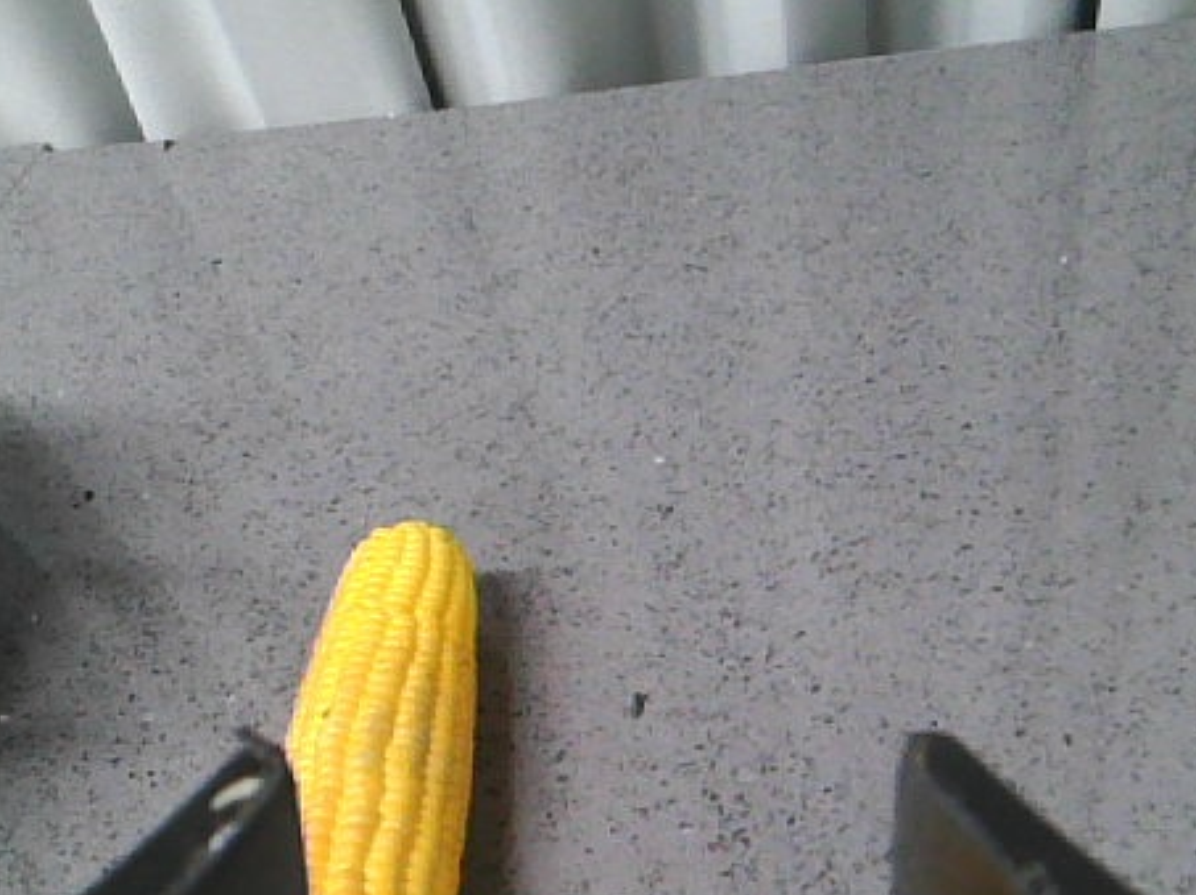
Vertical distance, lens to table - 297mm.
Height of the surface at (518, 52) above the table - 21mm.
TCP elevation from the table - 193mm.
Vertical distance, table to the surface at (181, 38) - 49mm.
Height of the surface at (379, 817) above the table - 46mm.
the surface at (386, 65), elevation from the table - 23mm.
